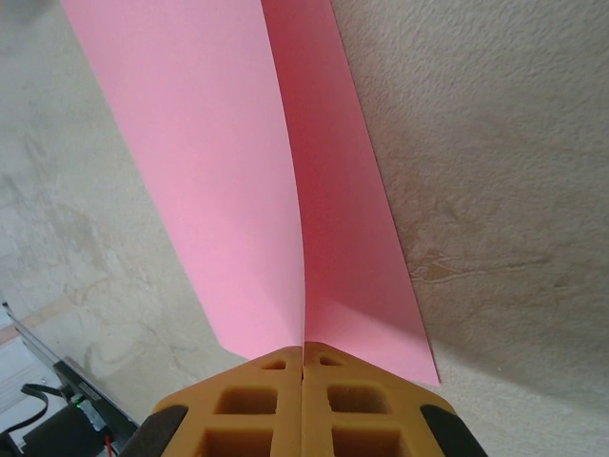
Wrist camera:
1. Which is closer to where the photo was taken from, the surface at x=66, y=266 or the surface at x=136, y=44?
the surface at x=136, y=44
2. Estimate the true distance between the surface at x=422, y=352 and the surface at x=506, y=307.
2.6 cm
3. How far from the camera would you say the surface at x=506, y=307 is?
7.8 cm
